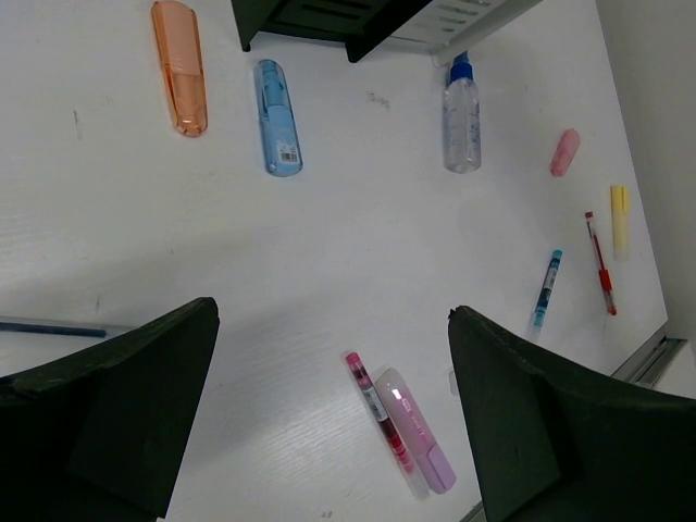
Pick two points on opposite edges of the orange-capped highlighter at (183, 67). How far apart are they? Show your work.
Physical size ≈ 2.5 cm
Endpoints: (162, 71), (201, 64)
Size in pixels = √((201 - 162)² + (71 - 64)²) = 40 px
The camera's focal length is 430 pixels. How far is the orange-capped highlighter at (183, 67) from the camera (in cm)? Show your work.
Distance = focal length · physical size / size in pixels = 430 · 2.5 / 40 = 26.9 cm
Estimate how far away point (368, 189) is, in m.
0.362
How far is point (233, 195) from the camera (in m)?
0.291
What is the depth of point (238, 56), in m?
0.305
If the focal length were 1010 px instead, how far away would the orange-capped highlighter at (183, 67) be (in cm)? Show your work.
Distance = focal length · physical size / size in pixels = 1010 · 2.5 / 40 = 63.1 cm
